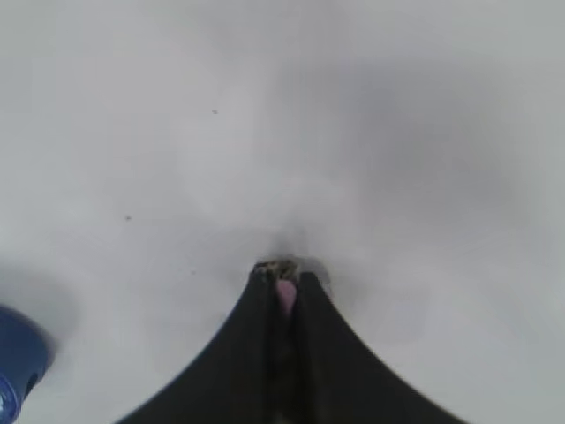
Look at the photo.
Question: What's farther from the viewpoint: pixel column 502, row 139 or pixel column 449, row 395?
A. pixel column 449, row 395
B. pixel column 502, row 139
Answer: A

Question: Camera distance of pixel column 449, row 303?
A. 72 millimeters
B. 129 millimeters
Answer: B

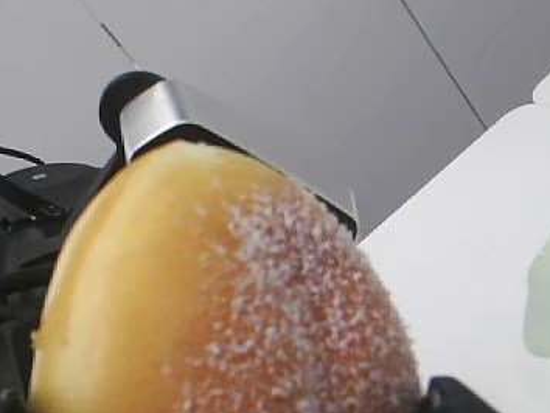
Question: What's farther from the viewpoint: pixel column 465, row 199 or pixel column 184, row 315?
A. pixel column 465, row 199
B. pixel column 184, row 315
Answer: A

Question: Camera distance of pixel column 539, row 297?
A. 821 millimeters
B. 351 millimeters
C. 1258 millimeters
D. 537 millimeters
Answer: D

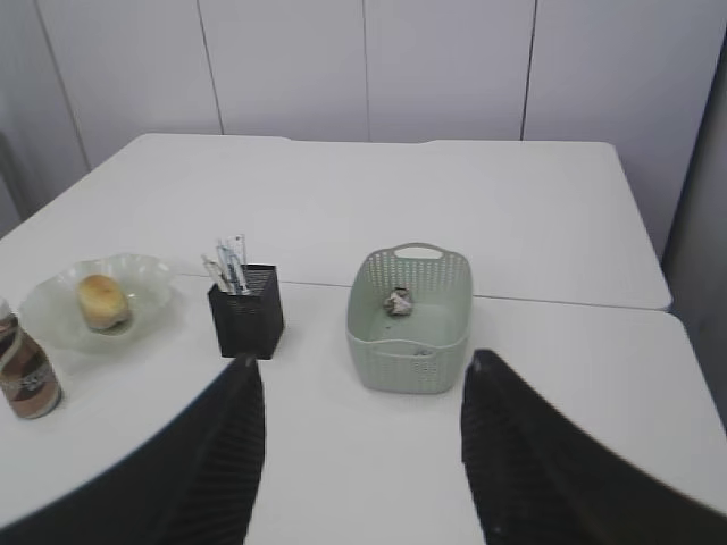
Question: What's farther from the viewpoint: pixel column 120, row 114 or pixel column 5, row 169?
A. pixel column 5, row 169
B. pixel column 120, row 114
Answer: A

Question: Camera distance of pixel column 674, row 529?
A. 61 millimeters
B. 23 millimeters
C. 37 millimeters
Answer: A

